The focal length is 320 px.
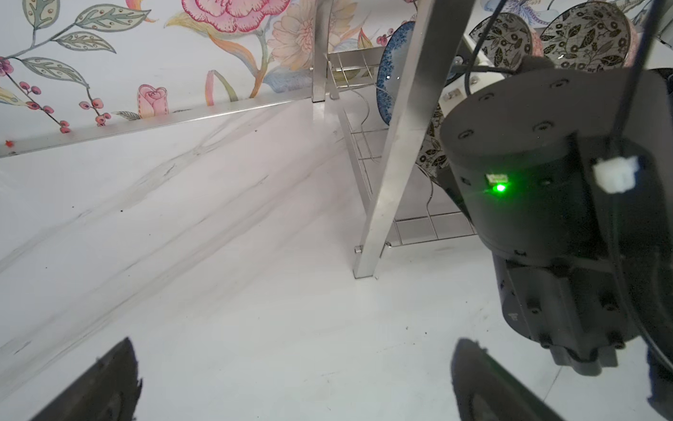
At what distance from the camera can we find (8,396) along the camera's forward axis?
0.279 metres

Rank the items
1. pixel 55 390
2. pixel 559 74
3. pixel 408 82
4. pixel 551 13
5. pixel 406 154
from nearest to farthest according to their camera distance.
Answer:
pixel 559 74 → pixel 408 82 → pixel 406 154 → pixel 55 390 → pixel 551 13

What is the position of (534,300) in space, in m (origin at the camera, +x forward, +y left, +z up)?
(0.171, -0.092, -0.039)

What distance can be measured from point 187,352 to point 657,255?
33.6cm

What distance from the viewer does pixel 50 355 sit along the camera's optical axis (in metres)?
0.297

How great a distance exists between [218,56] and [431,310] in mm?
419

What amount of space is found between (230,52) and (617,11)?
48.2cm

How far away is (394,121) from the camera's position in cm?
19.0

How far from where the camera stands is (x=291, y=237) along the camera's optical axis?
14.92 inches

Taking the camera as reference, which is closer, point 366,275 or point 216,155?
point 366,275

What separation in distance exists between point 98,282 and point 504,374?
393 millimetres

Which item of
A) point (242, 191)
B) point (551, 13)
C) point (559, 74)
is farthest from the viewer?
point (551, 13)

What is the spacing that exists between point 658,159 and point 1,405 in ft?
1.560

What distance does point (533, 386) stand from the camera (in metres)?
0.331

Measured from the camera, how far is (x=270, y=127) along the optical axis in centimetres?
45.9

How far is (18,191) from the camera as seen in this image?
1.232ft

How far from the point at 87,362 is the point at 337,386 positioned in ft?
0.794

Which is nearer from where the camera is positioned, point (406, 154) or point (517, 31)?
point (406, 154)

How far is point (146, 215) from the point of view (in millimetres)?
376

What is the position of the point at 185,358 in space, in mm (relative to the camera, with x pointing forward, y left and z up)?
(309, 148, -133)

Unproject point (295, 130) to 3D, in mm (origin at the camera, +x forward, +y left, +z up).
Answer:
(460, 63, 111)

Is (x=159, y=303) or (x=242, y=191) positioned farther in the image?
(x=242, y=191)

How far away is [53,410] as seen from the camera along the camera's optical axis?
0.213 feet
